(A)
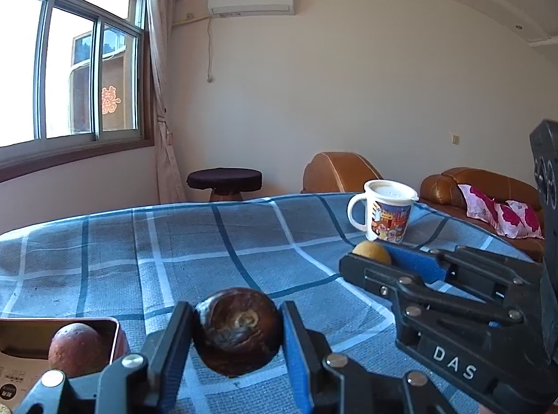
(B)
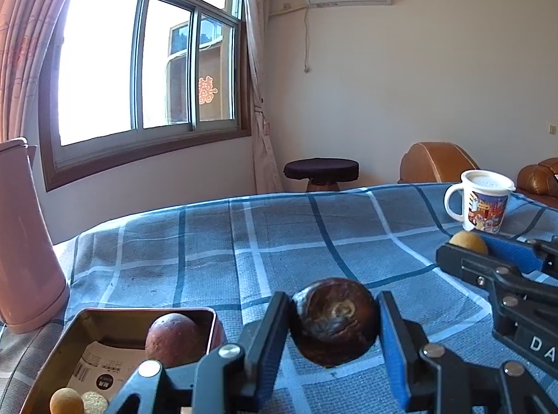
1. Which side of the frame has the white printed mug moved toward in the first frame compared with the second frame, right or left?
Left
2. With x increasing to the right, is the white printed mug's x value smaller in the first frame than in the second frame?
Yes
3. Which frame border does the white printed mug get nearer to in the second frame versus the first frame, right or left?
Right
